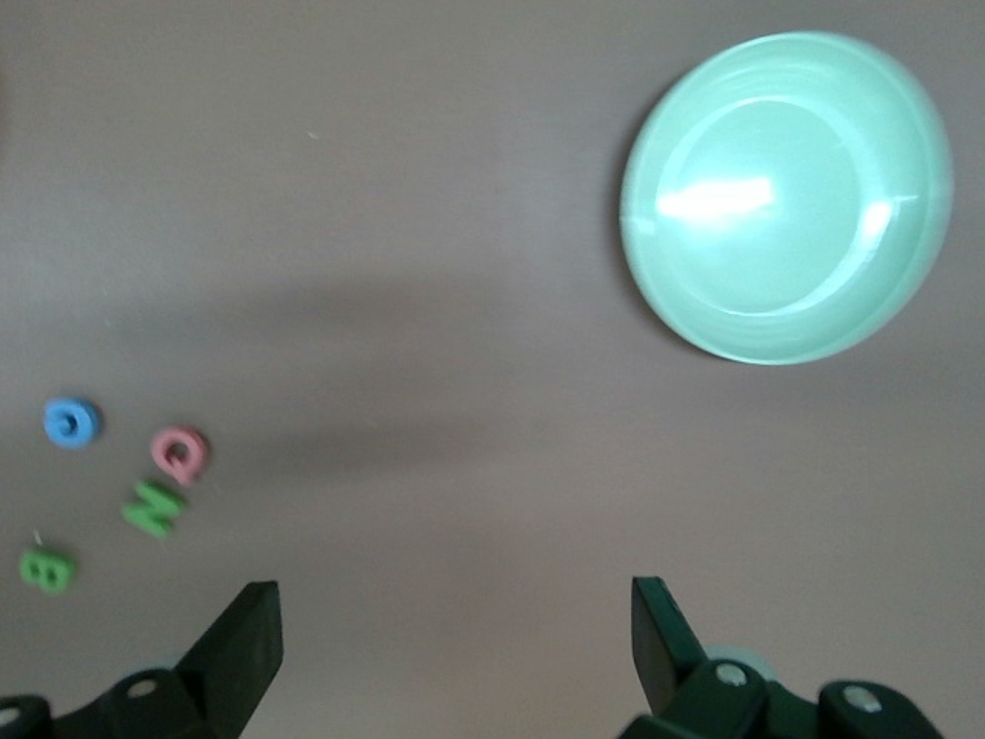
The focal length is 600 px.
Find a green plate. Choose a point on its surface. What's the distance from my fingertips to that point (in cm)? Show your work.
Where the fingertips would meet: pixel (456, 588), depth ~ 16.4 cm
Green plate: pixel (787, 197), depth ~ 38.4 cm
Forward = object depth - fingertip depth = 38.4 - 16.4 = 22.0 cm
Right of the fingertips ~ 20.0 cm
Down from the fingertips ~ -17.3 cm
Distance = sqrt(forward**2 + right**2 + down**2) = sqrt(22.0**2 + 20.0**2 + (-17.3)**2) = 34.4 cm
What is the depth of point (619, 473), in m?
0.421
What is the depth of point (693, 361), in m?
0.407
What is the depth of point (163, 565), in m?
0.425
